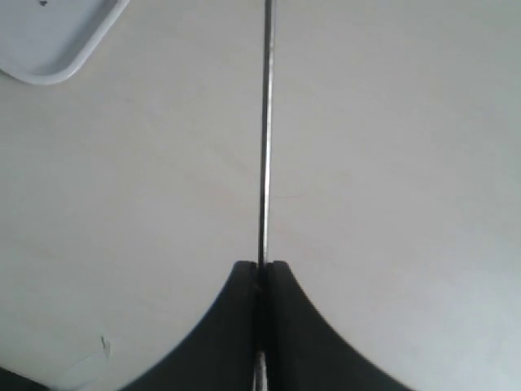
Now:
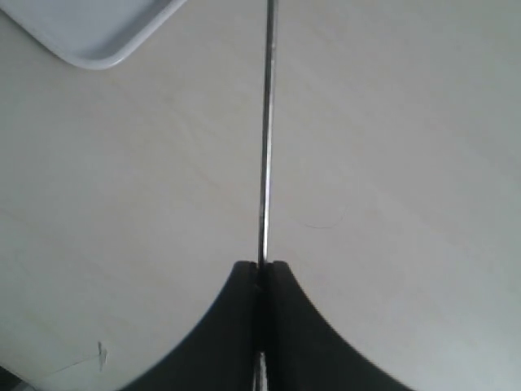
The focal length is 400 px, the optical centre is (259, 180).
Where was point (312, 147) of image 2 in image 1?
[274, 124]
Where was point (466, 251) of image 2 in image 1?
[436, 197]
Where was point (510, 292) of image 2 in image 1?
[485, 229]
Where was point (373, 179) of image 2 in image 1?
[337, 144]
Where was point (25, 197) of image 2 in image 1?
[8, 215]
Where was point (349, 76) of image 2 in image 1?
[300, 49]
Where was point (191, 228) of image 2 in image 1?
[170, 219]
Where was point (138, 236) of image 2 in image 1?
[121, 234]
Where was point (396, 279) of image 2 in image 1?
[373, 235]
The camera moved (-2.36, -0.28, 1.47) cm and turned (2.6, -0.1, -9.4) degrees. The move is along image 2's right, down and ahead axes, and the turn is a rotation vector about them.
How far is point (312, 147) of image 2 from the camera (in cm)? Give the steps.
Match in image 1: (274, 124)
Lens distortion: small
Corrected for the turn = (274, 124) rotated by (-2.6, 0.1, 9.4) degrees = (282, 146)
Disparity in x = 282 - 312 = -30 px
Pixels from centre = 282 - 259 = 23 px
Depth = (focal length * move right - pixels from centre * move ahead) / disparity = (400 * (-2.36) - 23 * 1.47) / (-30) = (-944 - 33.81) / (-30) = -977.81 / (-30) = 32.6 cm
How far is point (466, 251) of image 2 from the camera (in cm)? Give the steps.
Match in image 1: (436, 197)
Lens distortion: small
Corrected for the turn = (436, 197) rotated by (-2.6, 0.1, 9.4) degrees = (431, 244)
Disparity in x = 431 - 466 = -35 px
Pixels from centre = 431 - 259 = 172 px
Depth = (focal length * move right - pixels from centre * move ahead) / disparity = (400 * (-2.36) - 172 * 1.47) / (-35) = (-944 - 252.84) / (-35) = -1196.84 / (-35) = 34.2 cm
